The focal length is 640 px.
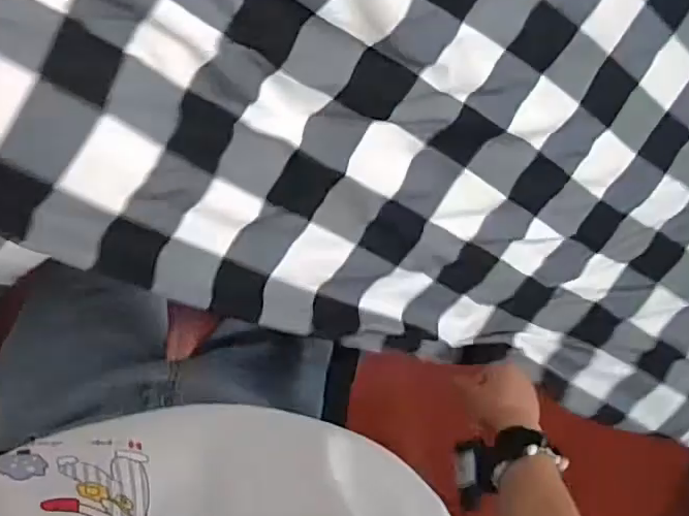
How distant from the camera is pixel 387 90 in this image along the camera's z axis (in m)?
0.53

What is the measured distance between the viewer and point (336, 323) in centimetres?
65.9

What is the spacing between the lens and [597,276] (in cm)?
71.2

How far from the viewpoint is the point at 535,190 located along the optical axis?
2.108 ft

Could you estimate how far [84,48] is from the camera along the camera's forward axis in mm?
406

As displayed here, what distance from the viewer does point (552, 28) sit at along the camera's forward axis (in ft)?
1.75

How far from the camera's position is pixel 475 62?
1.729ft

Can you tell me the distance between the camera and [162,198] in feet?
1.57

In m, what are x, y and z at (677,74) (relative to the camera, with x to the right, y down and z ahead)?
(0.363, -0.161, 0.587)

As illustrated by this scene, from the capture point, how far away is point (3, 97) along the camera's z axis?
1.203 ft
